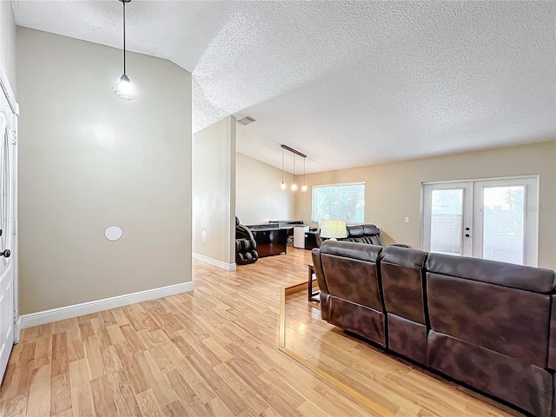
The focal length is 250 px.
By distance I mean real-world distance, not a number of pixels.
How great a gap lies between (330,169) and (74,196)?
6468 mm

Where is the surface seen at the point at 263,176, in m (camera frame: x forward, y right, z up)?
(8.21, -0.48, 1.05)

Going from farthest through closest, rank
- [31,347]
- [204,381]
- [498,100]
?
[498,100] → [31,347] → [204,381]

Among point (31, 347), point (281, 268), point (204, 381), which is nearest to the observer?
point (204, 381)

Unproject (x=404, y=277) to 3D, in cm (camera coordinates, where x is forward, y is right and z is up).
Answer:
(194, 99, -54)

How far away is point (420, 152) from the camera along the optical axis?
545 centimetres

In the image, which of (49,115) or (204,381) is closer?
(204,381)

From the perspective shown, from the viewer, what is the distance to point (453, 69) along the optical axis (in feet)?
9.53

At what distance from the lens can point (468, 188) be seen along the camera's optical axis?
525 centimetres

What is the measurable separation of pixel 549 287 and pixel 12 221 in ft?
13.5

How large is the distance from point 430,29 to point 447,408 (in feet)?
10.6

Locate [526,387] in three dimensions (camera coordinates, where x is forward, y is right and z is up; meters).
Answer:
(1.51, 1.51, -1.09)

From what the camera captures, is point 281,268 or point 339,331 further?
point 281,268

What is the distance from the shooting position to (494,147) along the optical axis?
477 cm

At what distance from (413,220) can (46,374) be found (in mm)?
6544

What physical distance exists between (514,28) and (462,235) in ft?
13.6

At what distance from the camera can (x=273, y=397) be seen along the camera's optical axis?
169 centimetres

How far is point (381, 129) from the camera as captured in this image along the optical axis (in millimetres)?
4637

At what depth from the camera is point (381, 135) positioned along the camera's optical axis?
4.86 meters

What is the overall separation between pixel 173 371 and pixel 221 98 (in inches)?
160

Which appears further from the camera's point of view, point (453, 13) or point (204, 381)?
point (453, 13)

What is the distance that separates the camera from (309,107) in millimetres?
4293

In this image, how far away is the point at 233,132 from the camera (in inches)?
196
